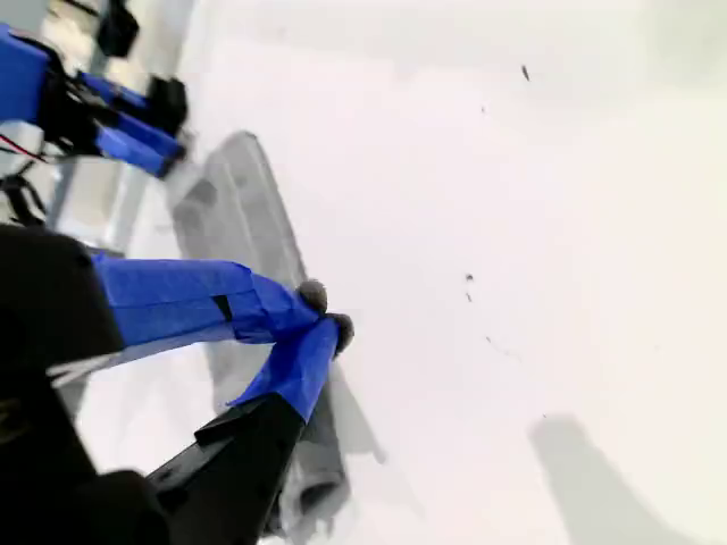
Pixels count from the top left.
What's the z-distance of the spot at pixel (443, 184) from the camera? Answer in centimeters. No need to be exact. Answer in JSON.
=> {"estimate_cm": 23}
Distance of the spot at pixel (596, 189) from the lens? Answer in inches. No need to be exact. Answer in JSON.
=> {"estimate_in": 7}
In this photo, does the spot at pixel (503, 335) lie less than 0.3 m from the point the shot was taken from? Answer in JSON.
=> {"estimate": true}
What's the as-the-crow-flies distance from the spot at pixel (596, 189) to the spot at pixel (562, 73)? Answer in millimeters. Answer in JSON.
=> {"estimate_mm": 47}
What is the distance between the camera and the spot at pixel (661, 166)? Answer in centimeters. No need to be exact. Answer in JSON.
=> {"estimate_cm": 16}
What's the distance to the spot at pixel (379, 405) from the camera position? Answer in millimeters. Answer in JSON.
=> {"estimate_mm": 235}
